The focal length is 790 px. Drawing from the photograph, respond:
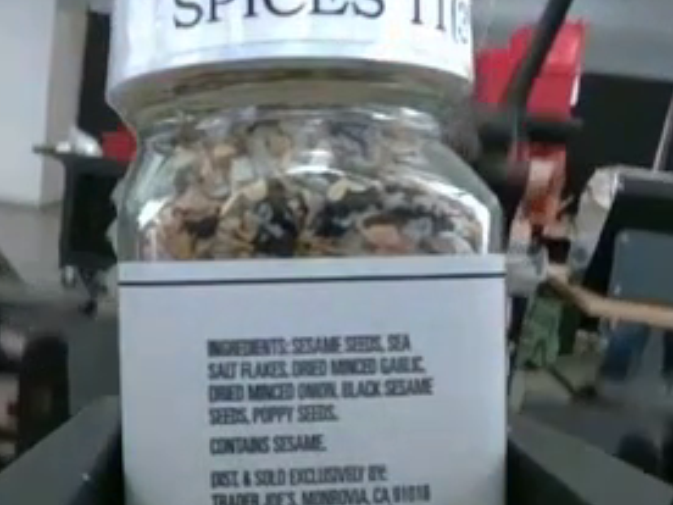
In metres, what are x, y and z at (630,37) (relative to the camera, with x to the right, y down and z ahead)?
(1.550, -1.148, 4.571)

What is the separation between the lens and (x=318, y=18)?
8.1 centimetres

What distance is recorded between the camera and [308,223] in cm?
8.1

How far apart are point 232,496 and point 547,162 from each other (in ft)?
7.151

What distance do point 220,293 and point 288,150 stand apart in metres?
0.017

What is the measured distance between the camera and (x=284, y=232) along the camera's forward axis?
8.1cm

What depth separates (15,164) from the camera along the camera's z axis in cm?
464.4

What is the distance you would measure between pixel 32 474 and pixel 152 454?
12 millimetres

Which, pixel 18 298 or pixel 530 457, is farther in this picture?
pixel 18 298

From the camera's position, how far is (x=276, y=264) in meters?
0.080

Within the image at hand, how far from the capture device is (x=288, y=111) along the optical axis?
85mm

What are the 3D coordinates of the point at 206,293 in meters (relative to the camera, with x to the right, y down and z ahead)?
(-0.013, 0.004, 0.078)

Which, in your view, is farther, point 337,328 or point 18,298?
point 18,298

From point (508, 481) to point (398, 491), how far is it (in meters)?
0.015

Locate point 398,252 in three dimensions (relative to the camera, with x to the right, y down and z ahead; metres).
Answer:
(0.006, 0.000, 0.083)

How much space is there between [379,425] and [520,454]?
18 mm

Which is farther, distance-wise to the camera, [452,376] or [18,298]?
[18,298]

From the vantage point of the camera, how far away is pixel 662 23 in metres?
4.588

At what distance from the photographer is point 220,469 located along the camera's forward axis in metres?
0.077

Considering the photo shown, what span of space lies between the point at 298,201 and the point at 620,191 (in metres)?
2.224

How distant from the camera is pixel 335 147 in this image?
0.276ft
